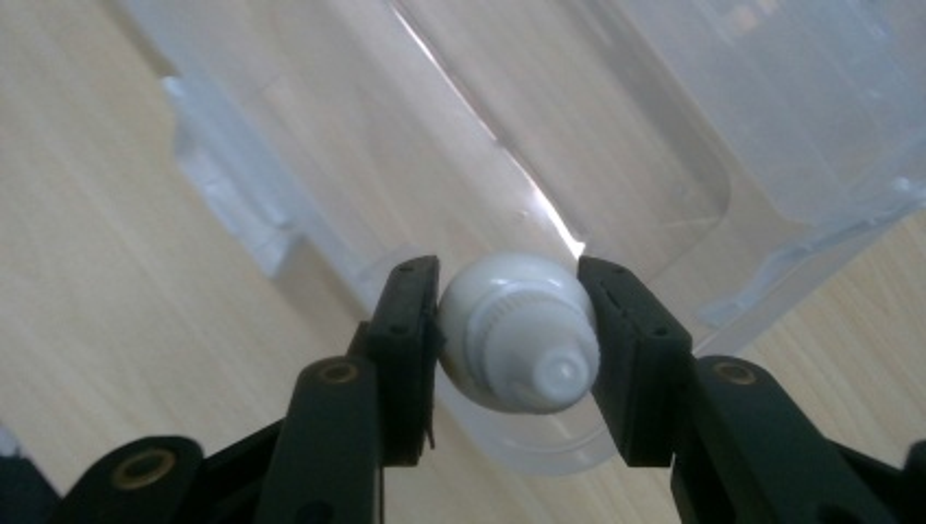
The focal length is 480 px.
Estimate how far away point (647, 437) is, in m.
0.076
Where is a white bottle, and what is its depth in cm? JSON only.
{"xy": [520, 332], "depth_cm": 7.7}
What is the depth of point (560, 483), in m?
0.264
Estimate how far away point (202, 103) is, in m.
0.157
